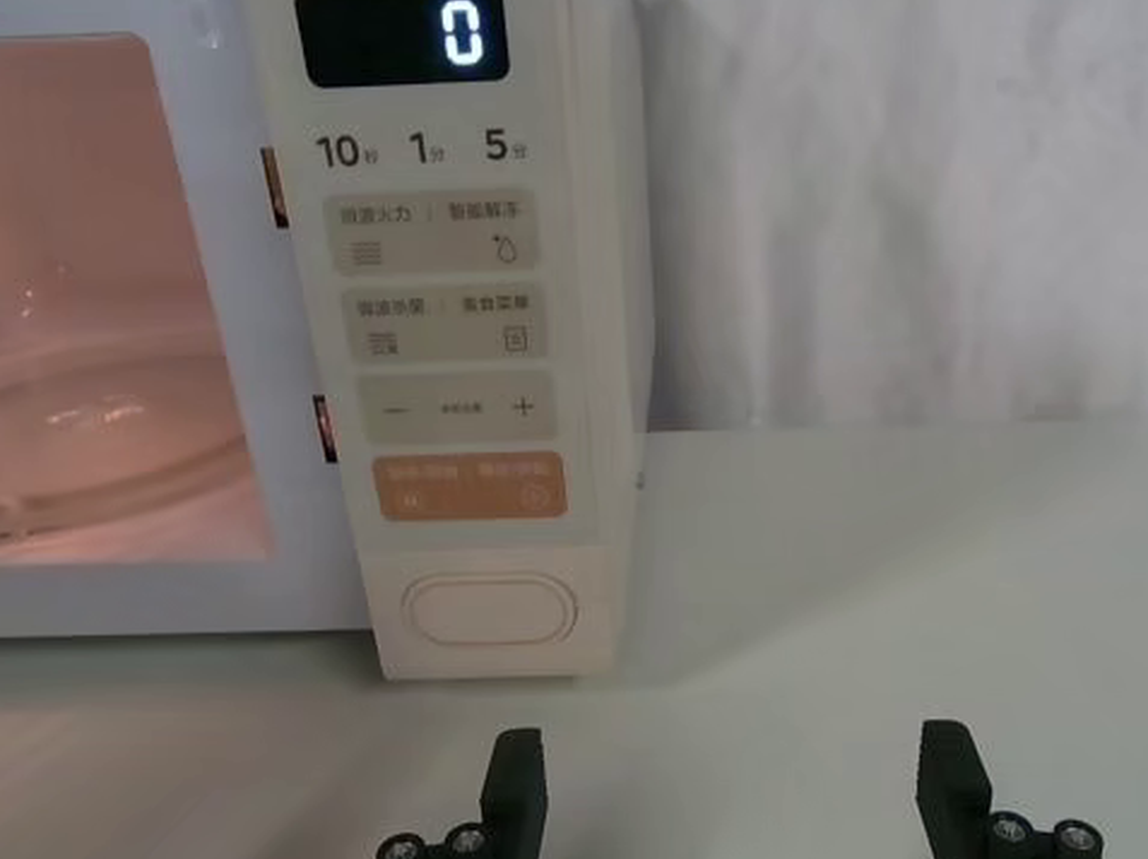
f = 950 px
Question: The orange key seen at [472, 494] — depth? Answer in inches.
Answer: 11.5 in

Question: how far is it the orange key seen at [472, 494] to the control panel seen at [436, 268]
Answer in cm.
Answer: 7.1 cm

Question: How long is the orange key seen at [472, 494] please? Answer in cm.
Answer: 5.8 cm

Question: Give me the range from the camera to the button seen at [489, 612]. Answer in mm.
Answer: 310 mm

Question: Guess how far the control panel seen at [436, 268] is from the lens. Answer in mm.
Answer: 262 mm

